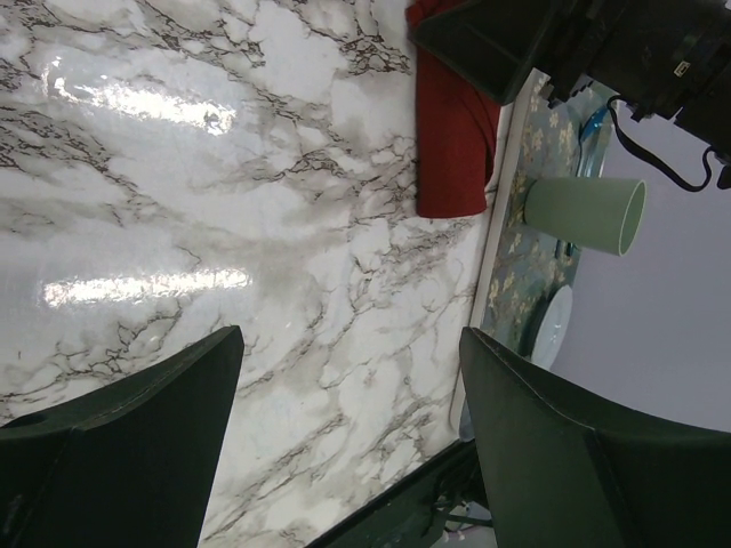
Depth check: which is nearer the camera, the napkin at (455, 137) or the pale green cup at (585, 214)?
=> the napkin
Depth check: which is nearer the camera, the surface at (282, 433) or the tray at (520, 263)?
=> the surface at (282, 433)
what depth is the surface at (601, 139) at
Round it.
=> 63 cm
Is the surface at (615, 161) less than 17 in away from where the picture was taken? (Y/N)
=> N
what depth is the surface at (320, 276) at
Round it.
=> 29 cm
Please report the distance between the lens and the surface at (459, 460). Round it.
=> 56 cm
